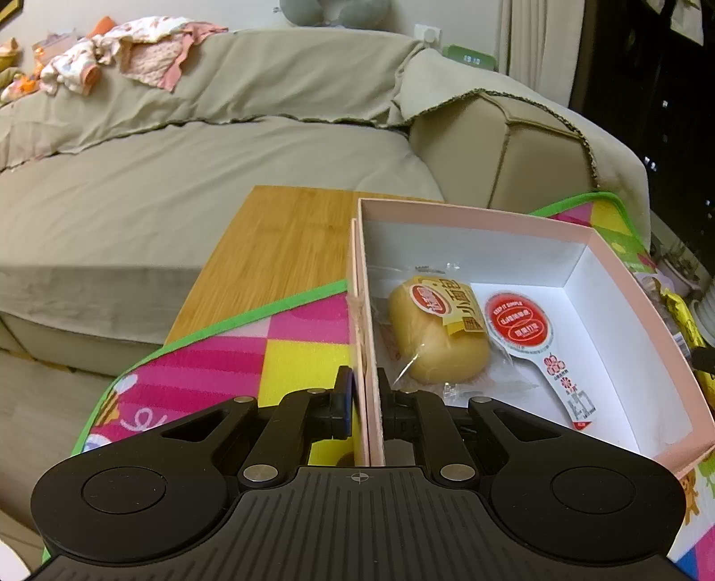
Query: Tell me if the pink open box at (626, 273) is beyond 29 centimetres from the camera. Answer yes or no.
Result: no
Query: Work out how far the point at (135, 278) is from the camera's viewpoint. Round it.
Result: 40 centimetres
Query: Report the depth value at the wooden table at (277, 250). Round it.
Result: 27 centimetres
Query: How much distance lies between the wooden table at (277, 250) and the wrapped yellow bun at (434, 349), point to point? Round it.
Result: 17 centimetres
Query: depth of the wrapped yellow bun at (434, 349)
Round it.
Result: 16 centimetres
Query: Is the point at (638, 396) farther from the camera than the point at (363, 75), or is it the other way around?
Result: the point at (363, 75)
